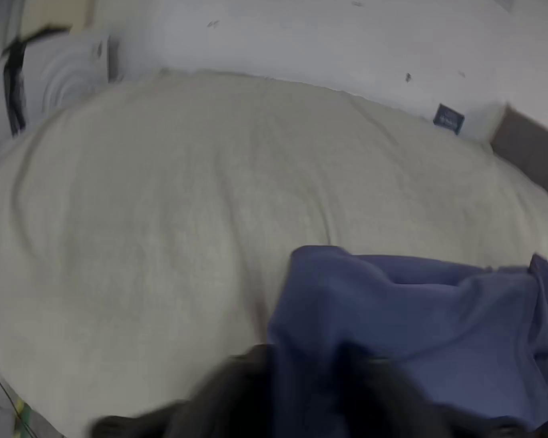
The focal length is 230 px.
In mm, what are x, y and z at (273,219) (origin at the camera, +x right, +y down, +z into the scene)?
(-1, 0, 180)

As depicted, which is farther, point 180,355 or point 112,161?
point 112,161

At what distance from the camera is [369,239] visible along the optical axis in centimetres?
17.3

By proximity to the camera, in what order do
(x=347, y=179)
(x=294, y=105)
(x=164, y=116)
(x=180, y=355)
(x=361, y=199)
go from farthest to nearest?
(x=294, y=105)
(x=164, y=116)
(x=347, y=179)
(x=361, y=199)
(x=180, y=355)

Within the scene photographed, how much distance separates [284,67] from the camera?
0.944 metres

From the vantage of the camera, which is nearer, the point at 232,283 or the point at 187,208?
the point at 232,283

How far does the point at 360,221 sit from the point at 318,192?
0.049 metres

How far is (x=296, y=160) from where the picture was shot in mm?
250

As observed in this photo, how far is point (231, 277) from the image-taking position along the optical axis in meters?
0.141

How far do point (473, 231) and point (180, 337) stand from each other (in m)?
0.305

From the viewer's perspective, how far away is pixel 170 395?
0.288 feet

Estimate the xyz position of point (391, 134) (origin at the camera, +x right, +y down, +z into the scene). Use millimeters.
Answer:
(220, -171, 385)

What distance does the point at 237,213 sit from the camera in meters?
0.183

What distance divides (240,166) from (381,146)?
22.8cm

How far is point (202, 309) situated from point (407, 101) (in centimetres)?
123.9

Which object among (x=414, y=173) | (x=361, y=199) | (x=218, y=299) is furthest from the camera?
(x=414, y=173)

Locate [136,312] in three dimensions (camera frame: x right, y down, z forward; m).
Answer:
(-0.087, 0.054, 0.119)

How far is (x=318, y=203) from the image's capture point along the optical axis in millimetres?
199

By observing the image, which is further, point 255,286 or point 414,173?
point 414,173

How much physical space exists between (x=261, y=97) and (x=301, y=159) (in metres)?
0.298

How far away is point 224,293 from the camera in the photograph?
13.3 centimetres

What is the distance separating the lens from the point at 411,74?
32.77 inches
